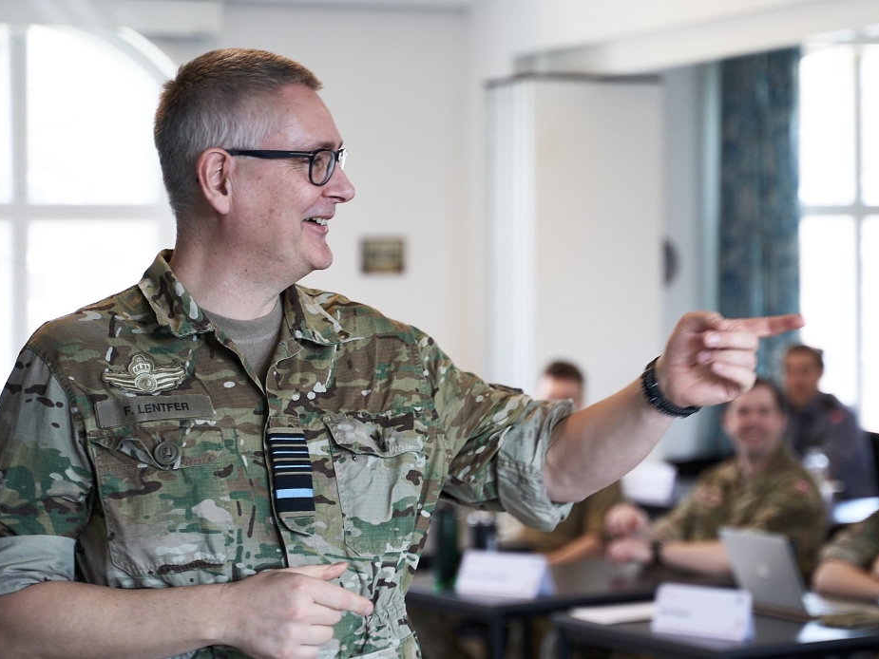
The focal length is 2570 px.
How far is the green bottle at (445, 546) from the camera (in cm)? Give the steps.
Endpoints: (447, 503), (446, 589)
True span ≈ 28.9 cm
Span in the image = sqrt((447 - 446)^2 + (589 - 503)^2) = 86 px
Distance = focal length * true span / span in the image = 2570 * 28.9 / 86 = 863.6 cm
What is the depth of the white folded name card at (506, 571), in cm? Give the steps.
Endpoints: (458, 572), (545, 577)
True span ≈ 28.3 cm
Span in the image = sqrt((545 - 458)^2 + (577 - 572)^2) = 87 px
Distance = focal length * true span / span in the image = 2570 * 28.3 / 87 = 836.0 cm
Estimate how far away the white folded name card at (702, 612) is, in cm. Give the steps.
Endpoints: (654, 607), (752, 617)
True span ≈ 26.9 cm
Span in the image = sqrt((752 - 654)^2 + (617 - 607)^2) = 99 px
Distance = focal length * true span / span in the image = 2570 * 26.9 / 99 = 698.3 cm
